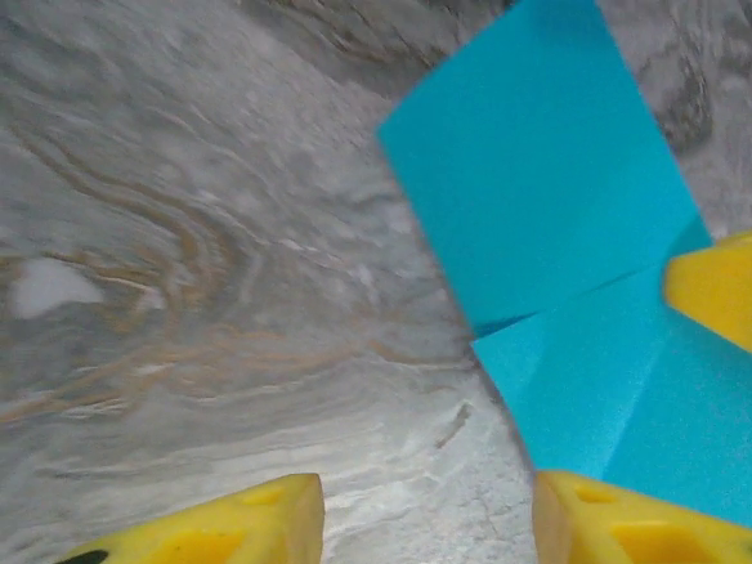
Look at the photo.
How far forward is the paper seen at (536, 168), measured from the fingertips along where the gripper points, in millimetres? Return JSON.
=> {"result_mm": 119}
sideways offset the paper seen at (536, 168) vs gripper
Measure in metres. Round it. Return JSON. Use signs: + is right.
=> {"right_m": 0.04}
